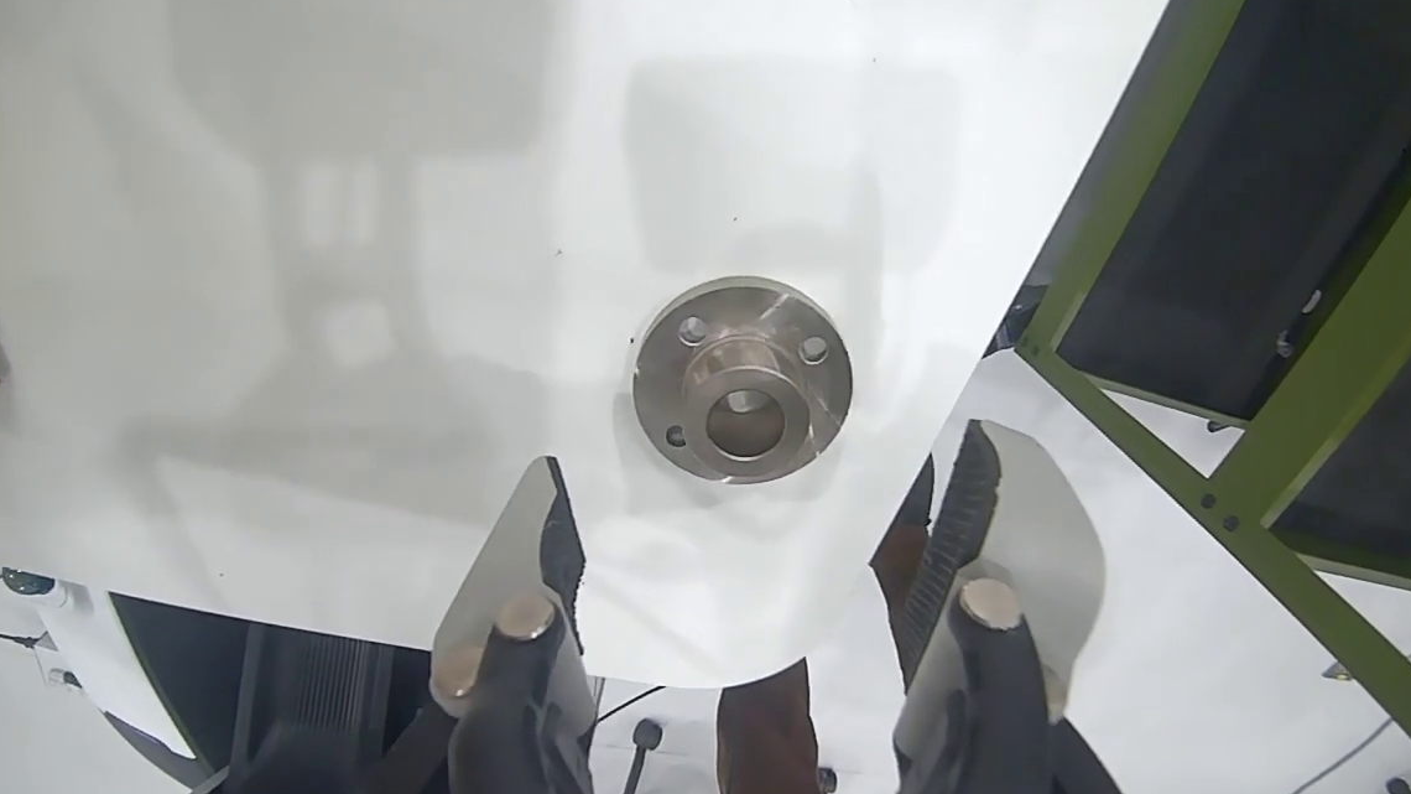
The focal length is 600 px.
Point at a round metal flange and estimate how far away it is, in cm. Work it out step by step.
Position in the image: (743, 372)
Endpoints: (633, 380), (850, 380)
Apparent size = 850 - 633 = 217 px
Real size: about 5.5 cm
Distance from the camera = focal length * real size / apparent size = 600 * 5.5 / 217 = 15.2 cm
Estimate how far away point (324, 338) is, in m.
0.148
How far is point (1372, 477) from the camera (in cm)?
44.2
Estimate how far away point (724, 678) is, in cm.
22.8
